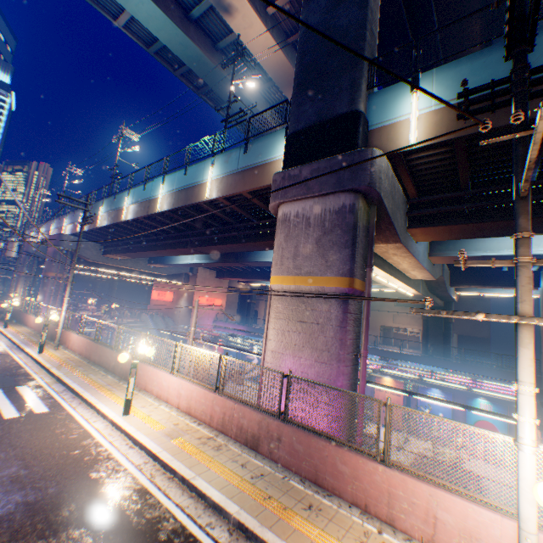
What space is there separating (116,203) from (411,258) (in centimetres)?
2225

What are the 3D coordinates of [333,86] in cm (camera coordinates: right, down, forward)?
(229, -678, 998)

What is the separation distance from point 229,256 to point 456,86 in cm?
2080

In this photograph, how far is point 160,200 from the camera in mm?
17828

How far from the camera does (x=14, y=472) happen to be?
19.3ft

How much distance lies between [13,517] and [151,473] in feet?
7.74

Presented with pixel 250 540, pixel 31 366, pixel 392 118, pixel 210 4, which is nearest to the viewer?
pixel 250 540

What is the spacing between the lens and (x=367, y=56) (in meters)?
9.83

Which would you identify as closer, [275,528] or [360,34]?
[275,528]

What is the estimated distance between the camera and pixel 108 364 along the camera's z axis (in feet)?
44.0

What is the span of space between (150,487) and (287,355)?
4923 mm

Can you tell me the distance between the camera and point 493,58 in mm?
7574

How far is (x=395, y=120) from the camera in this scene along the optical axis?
9016 millimetres

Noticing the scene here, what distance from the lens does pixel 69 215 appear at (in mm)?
29984

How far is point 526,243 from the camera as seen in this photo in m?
4.20

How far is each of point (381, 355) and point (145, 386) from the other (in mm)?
23307

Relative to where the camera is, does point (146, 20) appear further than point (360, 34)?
Yes

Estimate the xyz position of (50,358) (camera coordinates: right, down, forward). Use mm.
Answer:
(-11721, 4612, 14398)

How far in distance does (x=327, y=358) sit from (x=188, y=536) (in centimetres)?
514

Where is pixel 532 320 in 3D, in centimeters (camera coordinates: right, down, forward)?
(378, 71, 394)

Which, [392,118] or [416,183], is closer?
[392,118]

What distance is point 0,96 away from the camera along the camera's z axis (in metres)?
78.9

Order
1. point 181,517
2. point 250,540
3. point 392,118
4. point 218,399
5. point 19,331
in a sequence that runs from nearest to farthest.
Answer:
point 250,540 < point 181,517 < point 218,399 < point 392,118 < point 19,331
